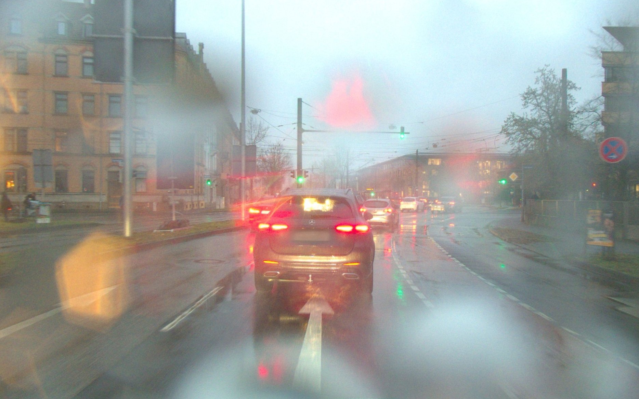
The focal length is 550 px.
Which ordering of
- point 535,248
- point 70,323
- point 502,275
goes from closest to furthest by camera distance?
1. point 70,323
2. point 502,275
3. point 535,248

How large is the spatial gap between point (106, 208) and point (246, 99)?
2993 cm

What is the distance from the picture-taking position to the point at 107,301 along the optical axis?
26.0 feet

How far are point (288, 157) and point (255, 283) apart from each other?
171cm

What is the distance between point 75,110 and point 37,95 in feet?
11.1

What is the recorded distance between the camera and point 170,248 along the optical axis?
1533cm

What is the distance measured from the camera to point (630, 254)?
1448 cm

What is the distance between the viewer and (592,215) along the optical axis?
13.7m

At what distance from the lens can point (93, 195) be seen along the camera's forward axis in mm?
52026

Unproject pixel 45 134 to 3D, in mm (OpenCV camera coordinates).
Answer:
(-25266, -5738, 50982)

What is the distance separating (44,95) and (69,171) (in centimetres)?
694

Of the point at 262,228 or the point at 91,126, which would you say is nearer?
the point at 262,228

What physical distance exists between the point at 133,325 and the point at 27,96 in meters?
51.7

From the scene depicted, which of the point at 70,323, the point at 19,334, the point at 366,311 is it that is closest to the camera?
the point at 19,334

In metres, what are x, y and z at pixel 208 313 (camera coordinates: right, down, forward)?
(-1.50, 1.47, 7.48)

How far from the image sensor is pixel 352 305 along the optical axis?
24.9 feet

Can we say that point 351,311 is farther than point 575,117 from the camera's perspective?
No

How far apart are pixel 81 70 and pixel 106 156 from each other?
7944 mm

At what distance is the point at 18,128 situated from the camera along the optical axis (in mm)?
50374

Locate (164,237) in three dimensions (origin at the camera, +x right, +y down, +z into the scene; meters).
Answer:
(-4.80, 1.11, 17.09)

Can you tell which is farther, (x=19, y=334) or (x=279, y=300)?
(x=279, y=300)

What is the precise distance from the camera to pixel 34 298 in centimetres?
800

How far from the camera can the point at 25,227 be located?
85.3 ft
